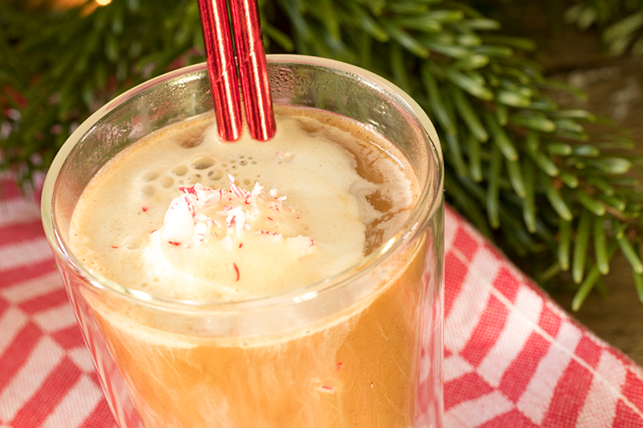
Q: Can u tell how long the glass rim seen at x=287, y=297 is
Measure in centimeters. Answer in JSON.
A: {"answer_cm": 8.2}
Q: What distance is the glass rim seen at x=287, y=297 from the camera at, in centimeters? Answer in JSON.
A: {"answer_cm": 20.3}
